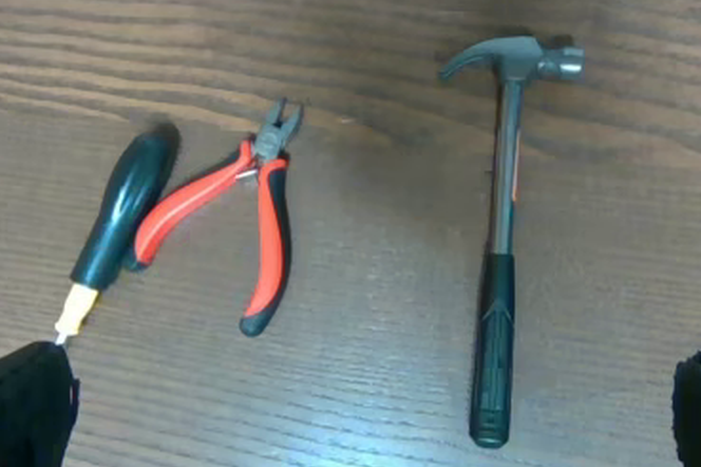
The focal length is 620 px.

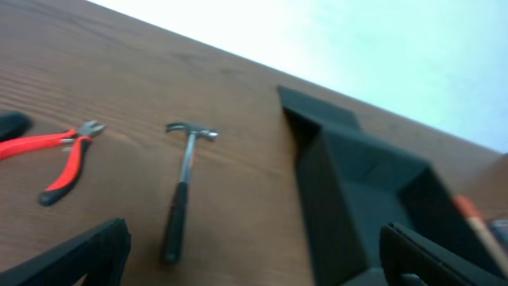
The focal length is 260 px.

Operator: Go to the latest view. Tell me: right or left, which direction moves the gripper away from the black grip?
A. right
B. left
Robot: A.
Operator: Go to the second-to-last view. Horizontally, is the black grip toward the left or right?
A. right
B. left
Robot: A.
